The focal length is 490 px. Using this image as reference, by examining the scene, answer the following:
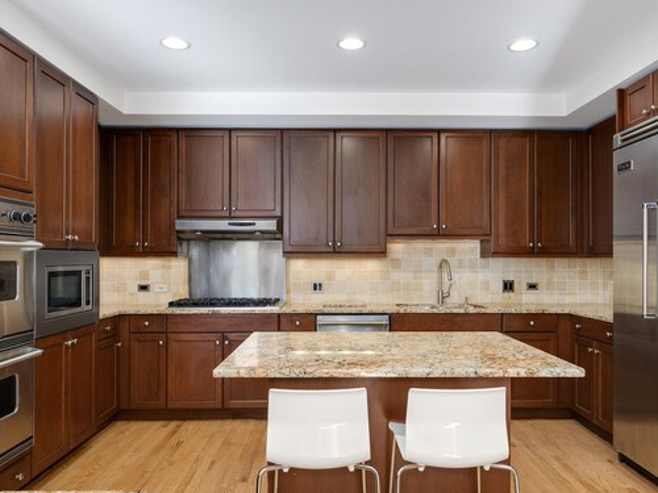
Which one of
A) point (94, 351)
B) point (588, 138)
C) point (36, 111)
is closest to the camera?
point (36, 111)

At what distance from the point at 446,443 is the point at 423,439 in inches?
3.2

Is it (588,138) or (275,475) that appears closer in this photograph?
(275,475)

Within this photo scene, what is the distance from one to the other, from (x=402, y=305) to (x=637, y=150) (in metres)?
2.11

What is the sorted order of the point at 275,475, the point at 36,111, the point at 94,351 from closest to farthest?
the point at 275,475
the point at 36,111
the point at 94,351

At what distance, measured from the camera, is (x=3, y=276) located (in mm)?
2408

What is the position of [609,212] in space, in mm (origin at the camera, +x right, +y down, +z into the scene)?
(2181, -264, 3792)

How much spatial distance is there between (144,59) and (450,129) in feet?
7.95

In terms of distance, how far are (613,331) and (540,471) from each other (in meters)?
0.98

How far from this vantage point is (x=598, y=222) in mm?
3976

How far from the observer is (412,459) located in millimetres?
1655

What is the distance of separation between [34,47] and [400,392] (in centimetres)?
266

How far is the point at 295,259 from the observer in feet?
14.7

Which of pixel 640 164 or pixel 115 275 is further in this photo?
pixel 115 275

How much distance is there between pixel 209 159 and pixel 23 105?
1634 millimetres

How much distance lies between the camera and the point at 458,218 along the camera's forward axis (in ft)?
13.6

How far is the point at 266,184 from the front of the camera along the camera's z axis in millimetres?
4137

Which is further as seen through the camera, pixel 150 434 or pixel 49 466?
pixel 150 434

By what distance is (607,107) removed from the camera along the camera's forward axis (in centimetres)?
360

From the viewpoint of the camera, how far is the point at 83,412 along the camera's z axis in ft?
10.5

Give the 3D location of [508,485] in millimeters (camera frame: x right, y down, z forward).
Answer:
(724, 965, 1949)

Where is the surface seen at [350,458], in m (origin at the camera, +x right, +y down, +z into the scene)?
(0.07, 0.72, 1.66)

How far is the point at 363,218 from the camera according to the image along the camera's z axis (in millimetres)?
4143
